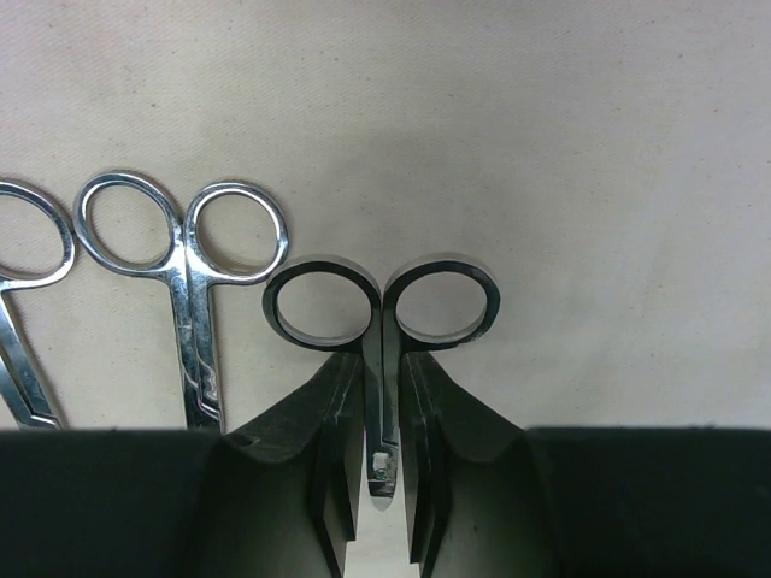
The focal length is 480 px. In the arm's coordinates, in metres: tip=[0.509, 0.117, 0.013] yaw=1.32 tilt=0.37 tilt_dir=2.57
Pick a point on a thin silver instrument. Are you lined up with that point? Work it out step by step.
Thin silver instrument: pixel (186, 267)
Where the gripper would land: (373, 347)
Gap right in the picture ≈ -0.051 m
Gap up in the picture ≈ 0.032 m
Picture right, in the arm's axes = (cos(yaw), sin(yaw)) = (cos(1.32), sin(1.32)) = (0.248, 0.969)
Picture up, in the arm's axes = (-sin(yaw), cos(yaw)) = (-0.969, 0.248)
Move = gap right × picture right + gap up × picture up = -0.051 × (0.248, 0.969) + 0.032 × (-0.969, 0.248) = (-0.044, -0.041) m
Goal = tip + move = (0.509, 0.117) + (-0.044, -0.041) = (0.465, 0.076) m
Length of the move = √((-0.044)² + (-0.041)²) = 0.060 m
Lined up (within 0.02 m)? 0.060 ≥ 0.02, so no
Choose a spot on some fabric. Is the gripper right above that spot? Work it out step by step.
Fabric: pixel (576, 145)
Where the gripper would land: (373, 347)
Gap right in the picture ≈ 0.053 m
Gap up in the picture ≈ 0.062 m
Picture right, in the arm's axes = (cos(yaw), sin(yaw)) = (cos(1.32), sin(1.32)) = (0.248, 0.969)
Picture up, in the arm's axes = (-sin(yaw), cos(yaw)) = (-0.969, 0.248)
Move = gap right × picture right + gap up × picture up = 0.053 × (0.248, 0.969) + 0.062 × (-0.969, 0.248) = (-0.047, 0.067) m
Goal = tip + move = (0.509, 0.117) + (-0.047, 0.067) = (0.462, 0.184) m
Length of the move = √((-0.047)² + 0.067²) = 0.082 m
Lined up (within 0.02 m)? 0.082 ≥ 0.02, so no
